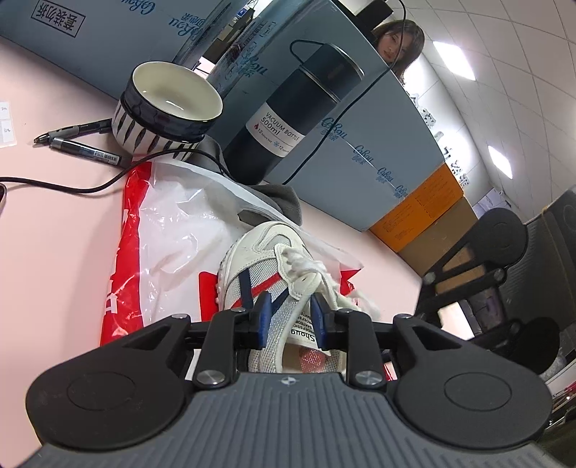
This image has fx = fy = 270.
**Question:** What is the depth value of the surface at (374, 368) in inches? Return JSON.
**Answer:** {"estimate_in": 2.5}

**Question:** Assess if the surface at (229, 160) is at a larger distance from the camera than the surface at (487, 288). Return JSON.
**Answer:** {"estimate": true}

**Question:** quick check: the surface at (376, 69) or the surface at (194, 219) closer to cam? Return JSON.
**Answer:** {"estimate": "surface at (194, 219)"}

